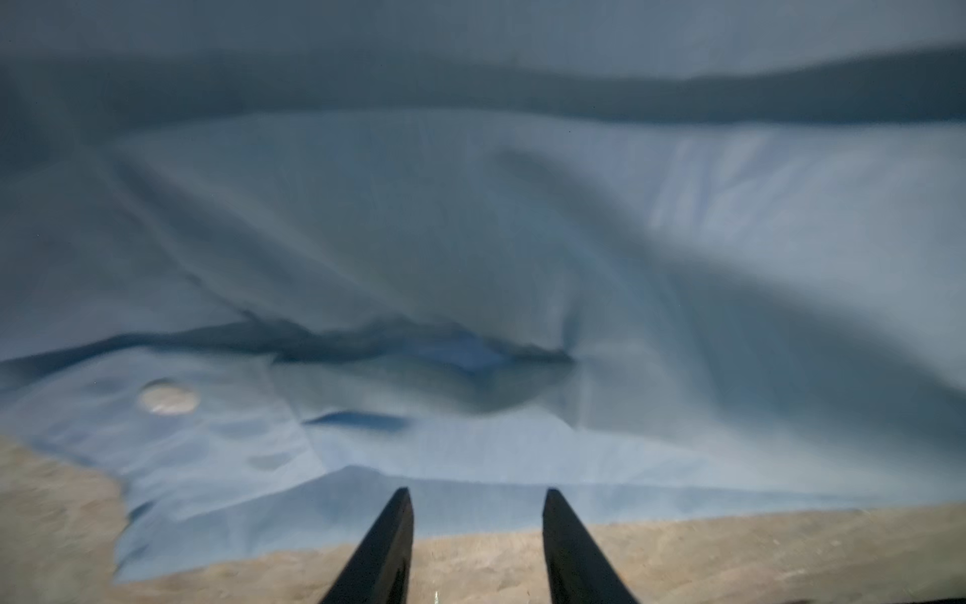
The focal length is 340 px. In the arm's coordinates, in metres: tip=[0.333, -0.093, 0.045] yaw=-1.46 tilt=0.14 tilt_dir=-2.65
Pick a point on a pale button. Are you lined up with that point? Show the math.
Pale button: at (166, 399)
Where the gripper would land: (468, 411)
Error right in the picture: about -0.102 m
Error up in the picture: about 0.007 m
Picture right, in the arm's axes = (cos(yaw), sin(yaw)) = (cos(-1.46), sin(-1.46)) = (0.111, -0.994)
Picture up, in the arm's axes = (-sin(yaw), cos(yaw)) = (0.994, 0.111)
Move = error right * picture right + error up * picture up = -0.102 * (0.111, -0.994) + 0.007 * (0.994, 0.111) = (-0.004, 0.102) m
Target = tip + move = (0.333, -0.093) + (-0.004, 0.102) = (0.329, 0.009) m
Length of the move = sqrt((-0.004)^2 + 0.102^2) = 0.102 m
Lined up (within 0.02 m)? 0.102 >= 0.02, so no
